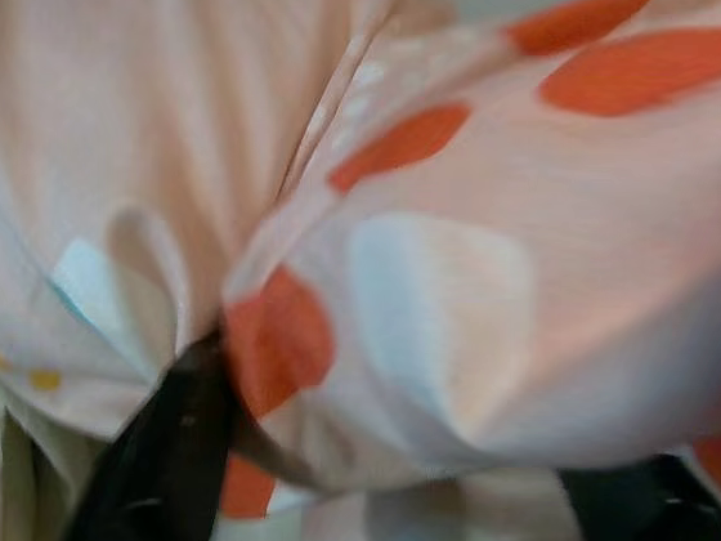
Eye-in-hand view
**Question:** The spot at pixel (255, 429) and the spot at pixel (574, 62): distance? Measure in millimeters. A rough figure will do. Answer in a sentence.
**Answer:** distance from the spot at pixel (255, 429) to the spot at pixel (574, 62) is roughly 78 millimetres

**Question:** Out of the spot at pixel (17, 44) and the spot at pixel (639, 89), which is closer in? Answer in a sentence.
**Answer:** Out of the spot at pixel (17, 44) and the spot at pixel (639, 89), closest to the camera is the spot at pixel (639, 89).

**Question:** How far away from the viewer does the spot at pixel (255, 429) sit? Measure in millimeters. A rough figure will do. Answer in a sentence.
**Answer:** From the lens, the spot at pixel (255, 429) is about 94 millimetres away.

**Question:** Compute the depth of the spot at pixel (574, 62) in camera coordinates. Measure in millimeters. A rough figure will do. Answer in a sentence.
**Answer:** The camera is separated from the spot at pixel (574, 62) by 72 millimetres.

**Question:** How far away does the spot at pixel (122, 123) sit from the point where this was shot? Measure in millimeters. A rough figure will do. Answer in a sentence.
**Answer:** In camera coordinates, the spot at pixel (122, 123) has a depth of 100 millimetres.

